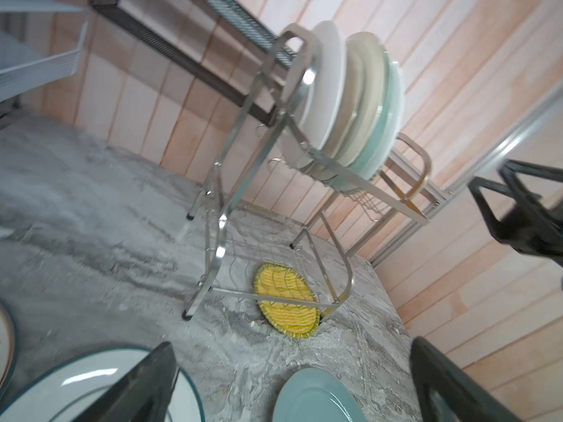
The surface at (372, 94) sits 28 centimetres from the camera.
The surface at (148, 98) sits 57 centimetres from the camera.
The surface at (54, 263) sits 34 centimetres from the camera.
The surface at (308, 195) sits 81 centimetres from the camera.
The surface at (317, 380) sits 43 centimetres from the camera.
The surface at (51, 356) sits 28 centimetres from the camera.
